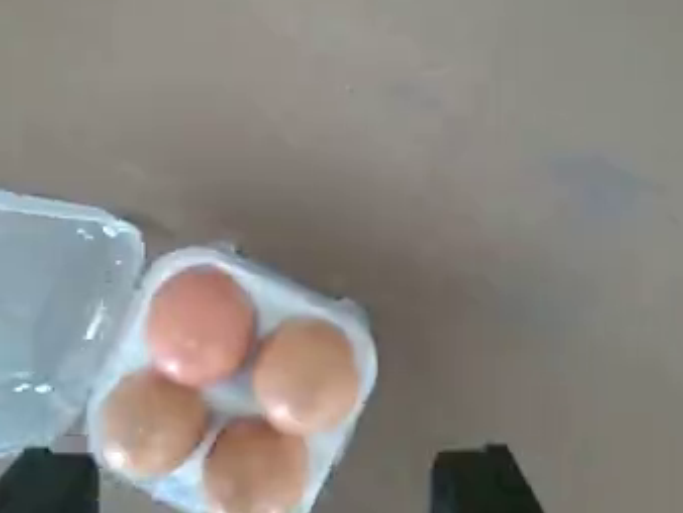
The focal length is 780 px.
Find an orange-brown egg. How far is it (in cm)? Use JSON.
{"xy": [257, 463], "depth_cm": 30.5}
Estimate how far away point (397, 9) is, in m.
0.33
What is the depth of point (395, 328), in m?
0.34
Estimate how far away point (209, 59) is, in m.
0.34
